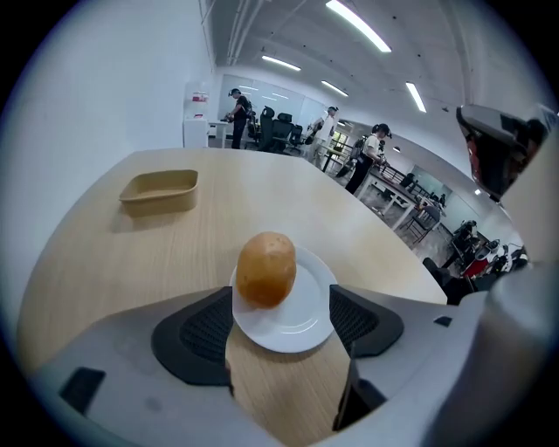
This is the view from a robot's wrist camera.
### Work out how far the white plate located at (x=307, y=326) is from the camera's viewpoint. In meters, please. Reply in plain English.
Depth: 0.13 meters.

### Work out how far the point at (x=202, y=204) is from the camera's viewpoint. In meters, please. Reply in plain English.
Depth: 0.25 meters.

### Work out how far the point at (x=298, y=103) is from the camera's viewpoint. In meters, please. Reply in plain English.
Depth: 3.68 meters.

